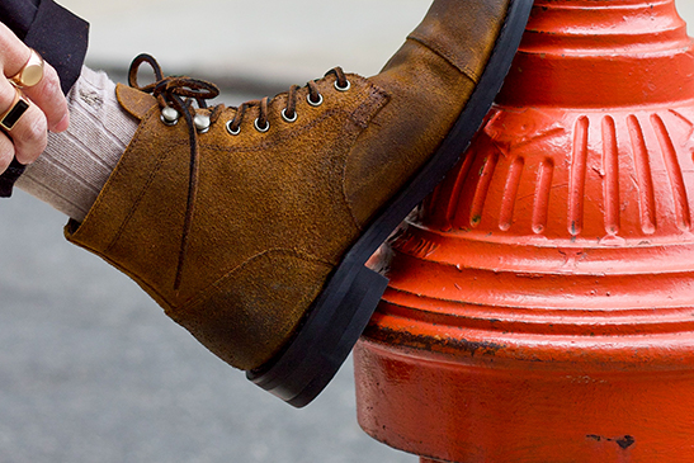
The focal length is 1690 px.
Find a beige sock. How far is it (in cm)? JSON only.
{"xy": [81, 147], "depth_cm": 102.3}
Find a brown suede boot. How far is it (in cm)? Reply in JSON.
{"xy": [302, 182], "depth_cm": 102.2}
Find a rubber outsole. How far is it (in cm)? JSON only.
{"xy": [353, 273], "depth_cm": 100.0}
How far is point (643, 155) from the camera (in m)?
0.953
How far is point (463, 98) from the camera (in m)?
1.003
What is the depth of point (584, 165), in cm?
95.2
